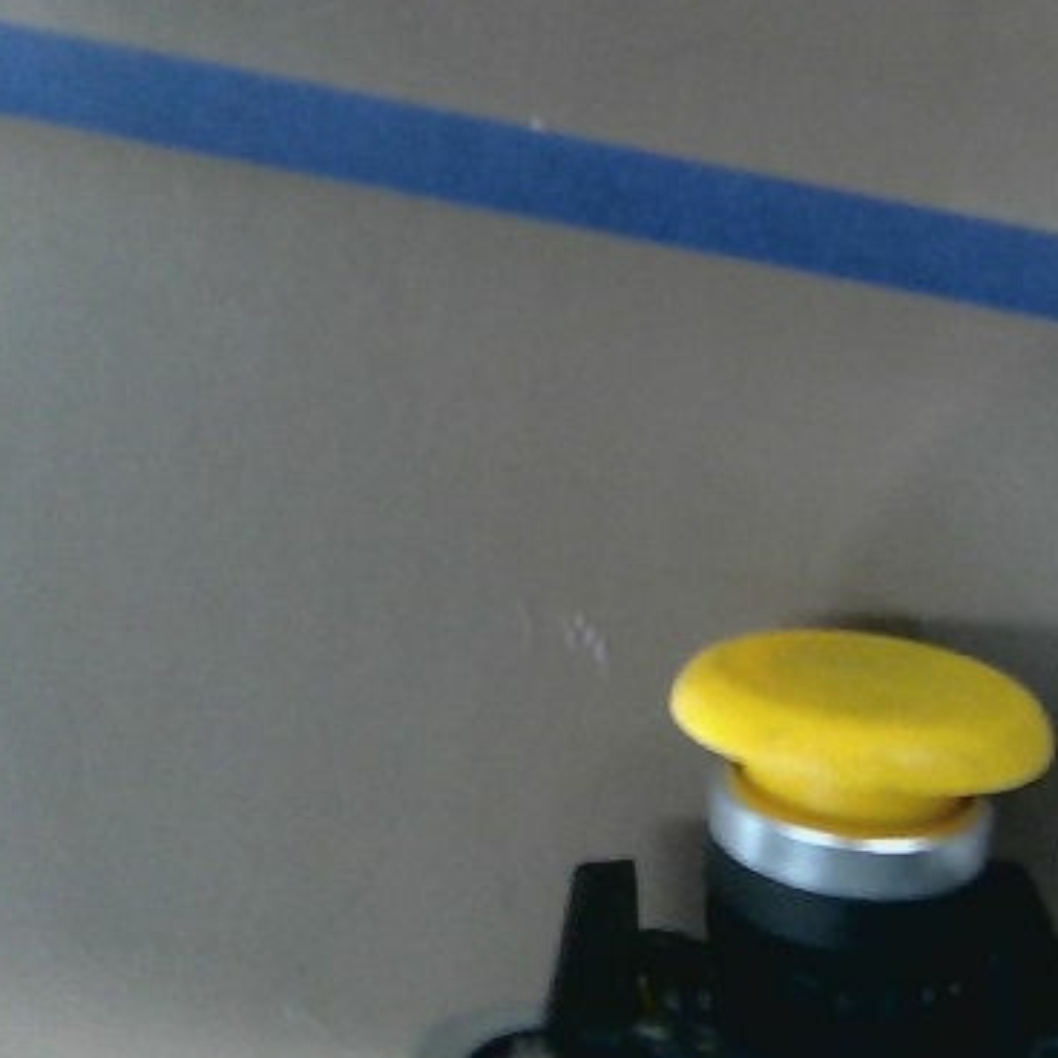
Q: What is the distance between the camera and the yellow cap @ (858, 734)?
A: 13.4 cm
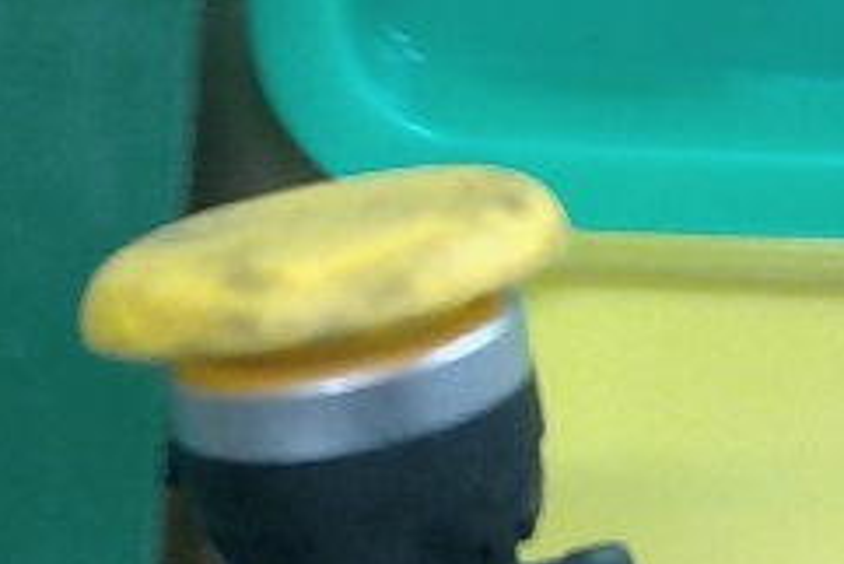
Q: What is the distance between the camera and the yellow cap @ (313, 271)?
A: 12.6 cm
